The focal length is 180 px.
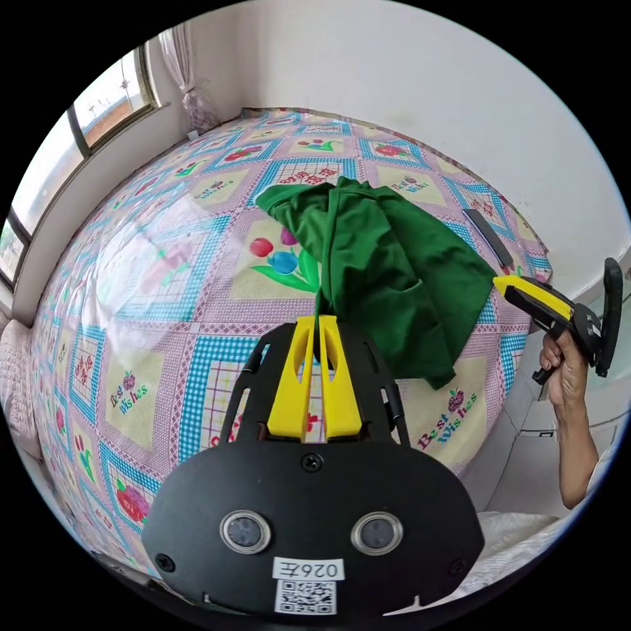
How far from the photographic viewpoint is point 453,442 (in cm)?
20.0

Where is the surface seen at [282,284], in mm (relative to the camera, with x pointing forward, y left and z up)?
(302, 59, 61)

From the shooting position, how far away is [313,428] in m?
0.220

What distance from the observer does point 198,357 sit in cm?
26.3

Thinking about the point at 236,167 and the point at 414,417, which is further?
the point at 236,167

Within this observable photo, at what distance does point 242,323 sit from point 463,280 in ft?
1.349

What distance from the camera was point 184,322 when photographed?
28.8cm

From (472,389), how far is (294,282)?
1.146 ft

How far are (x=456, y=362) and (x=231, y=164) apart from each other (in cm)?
88.6

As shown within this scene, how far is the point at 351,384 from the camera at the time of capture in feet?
0.255

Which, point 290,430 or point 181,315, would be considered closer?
point 290,430

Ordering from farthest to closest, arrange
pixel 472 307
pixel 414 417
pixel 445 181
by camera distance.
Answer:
pixel 445 181 → pixel 472 307 → pixel 414 417

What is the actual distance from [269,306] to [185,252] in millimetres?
278

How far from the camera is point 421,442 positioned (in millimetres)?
206

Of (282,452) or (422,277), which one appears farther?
(422,277)

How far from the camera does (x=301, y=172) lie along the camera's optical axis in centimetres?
43.5

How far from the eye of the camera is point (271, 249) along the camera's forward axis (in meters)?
0.331

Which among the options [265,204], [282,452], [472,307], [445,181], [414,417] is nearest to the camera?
[282,452]

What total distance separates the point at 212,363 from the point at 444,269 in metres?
0.437

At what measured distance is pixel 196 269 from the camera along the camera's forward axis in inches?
12.95

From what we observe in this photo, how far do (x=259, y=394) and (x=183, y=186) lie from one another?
82.3 cm

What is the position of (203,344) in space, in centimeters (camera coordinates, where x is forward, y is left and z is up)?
(27.1, 18.9, -3.9)

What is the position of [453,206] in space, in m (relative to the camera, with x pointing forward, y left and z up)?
(0.382, -0.389, 0.328)
